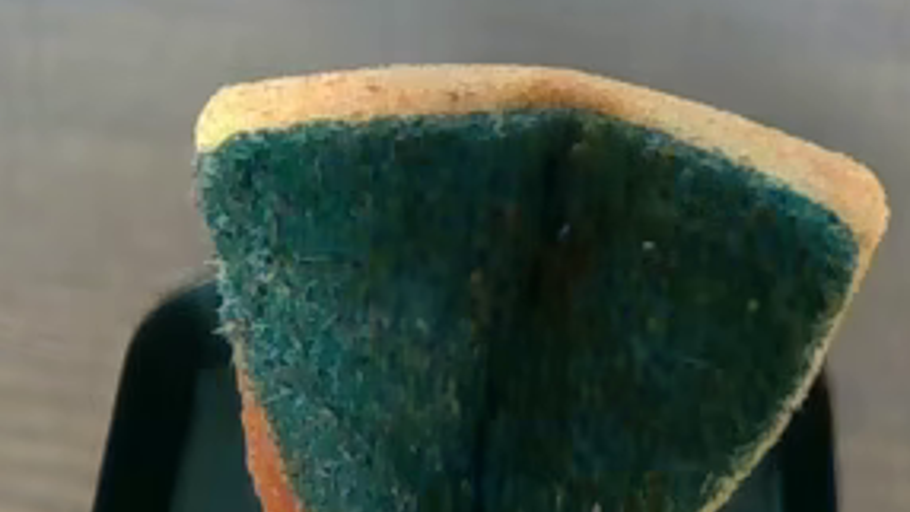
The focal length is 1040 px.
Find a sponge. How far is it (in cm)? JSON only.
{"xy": [545, 259], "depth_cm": 7.7}
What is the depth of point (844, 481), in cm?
29.7
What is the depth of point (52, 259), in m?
0.338
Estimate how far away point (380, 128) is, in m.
0.075
